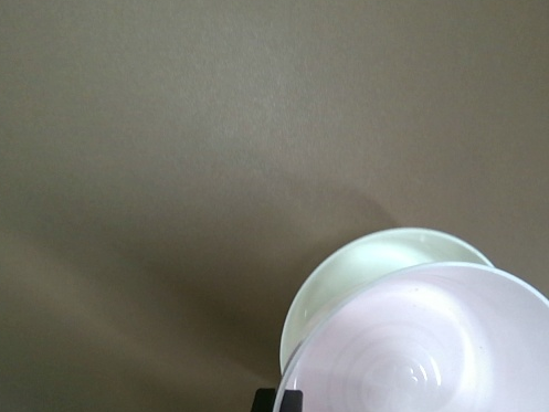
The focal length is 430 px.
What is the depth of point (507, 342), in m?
0.170
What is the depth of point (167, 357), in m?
0.244
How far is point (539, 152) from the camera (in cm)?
24.1
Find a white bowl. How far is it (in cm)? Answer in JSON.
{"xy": [376, 254], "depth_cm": 23.1}
